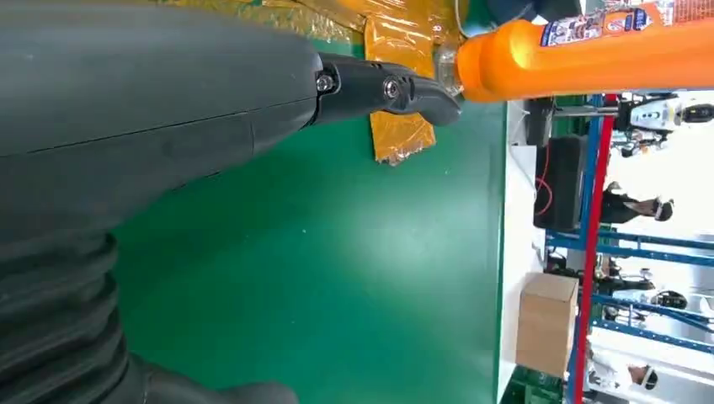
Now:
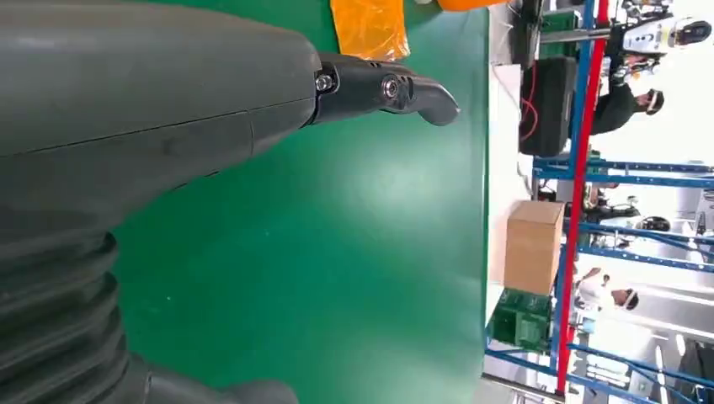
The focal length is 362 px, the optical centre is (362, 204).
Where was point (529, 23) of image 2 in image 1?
[544, 109]
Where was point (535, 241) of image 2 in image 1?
[548, 318]
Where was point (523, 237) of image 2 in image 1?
[536, 313]
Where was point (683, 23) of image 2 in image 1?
[688, 104]
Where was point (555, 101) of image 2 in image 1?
[568, 179]
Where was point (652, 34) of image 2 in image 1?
[659, 112]
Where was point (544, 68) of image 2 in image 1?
[556, 143]
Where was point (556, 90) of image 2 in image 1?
[569, 168]
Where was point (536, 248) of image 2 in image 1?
[550, 325]
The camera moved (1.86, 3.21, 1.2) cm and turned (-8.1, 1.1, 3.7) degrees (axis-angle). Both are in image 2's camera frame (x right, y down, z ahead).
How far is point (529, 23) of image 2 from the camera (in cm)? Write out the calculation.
Match in image 1: (544, 109)
Lens distortion: small
With the camera's turn undone = (544, 109) rotated by (8.1, -1.1, -3.7) degrees = (536, 41)
Shift in y = 41 - 23 = 18 px
Pixels from centre = 41 - 204 = -163 px
Depth = (focal length × move down - pixels from centre × move ahead) / shift = (362 × 3.21 - (-163) × 1.2) / 18 = (1162.02 - (-195.6)) / 18 = 1357.62 / 18 = 75.4 cm
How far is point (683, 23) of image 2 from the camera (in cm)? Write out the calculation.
Match in image 1: (688, 104)
Lens distortion: small
With the camera's turn undone = (688, 104) rotated by (8.1, -1.1, -3.7) degrees = (684, 27)
Shift in y = 27 - 23 = 4 px, too small to triangulate
Estimated depth ≈ 290.4 cm
